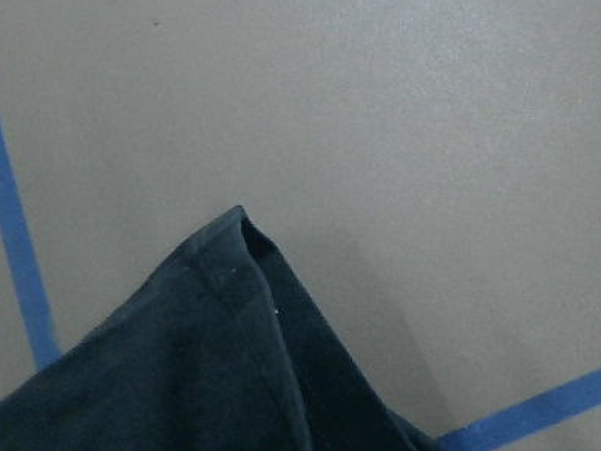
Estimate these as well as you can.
measured depth of point (x=311, y=130):
26.0 centimeters
sensor-to-point (x=405, y=284) distance:
23.9 centimeters
point (x=476, y=317) range from camera:
23.3 centimeters
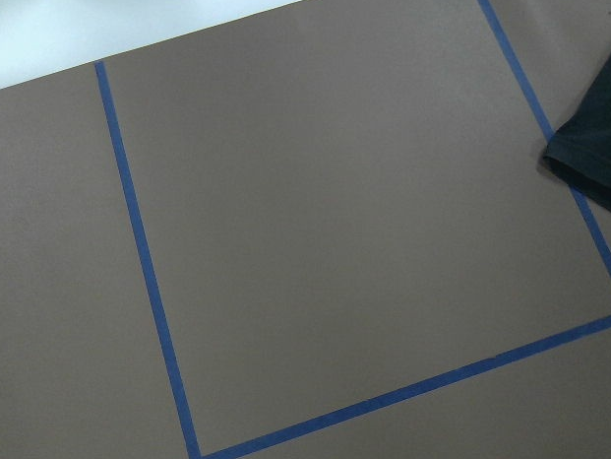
measured depth of point (x=549, y=347):
39.9 centimeters
sensor-to-point (x=222, y=452) distance:
38.4 centimeters
point (x=466, y=285) range from camera:
41.3 centimeters
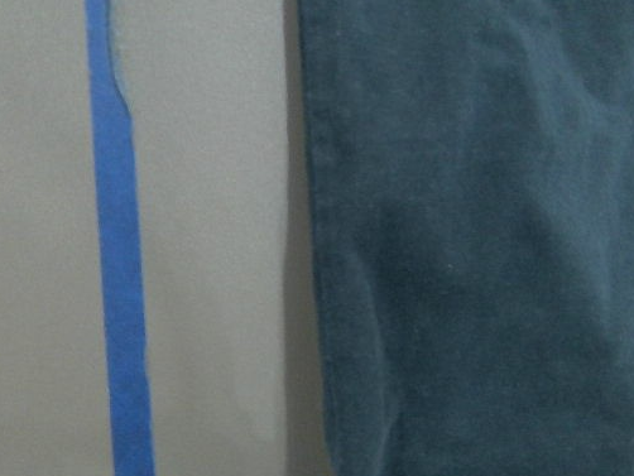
measured depth of point (x=111, y=474):
14.9 centimeters
sensor-to-point (x=576, y=225) distance:
18.4 centimeters
point (x=58, y=148) range from camera:
14.7 centimeters
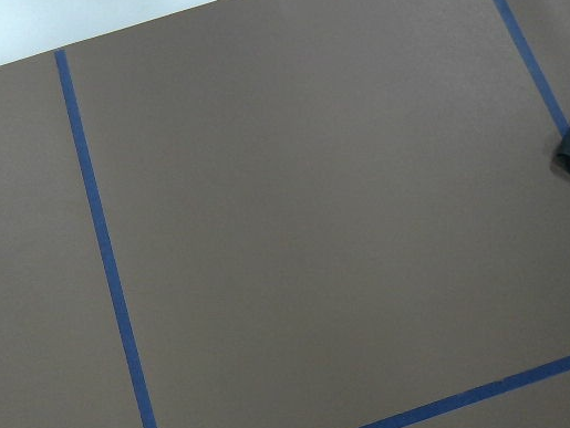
measured depth of point (x=443, y=402):
39.2 centimeters
sensor-to-point (x=401, y=362) distance:
40.0 centimeters
point (x=60, y=398) range from camera:
39.8 centimeters
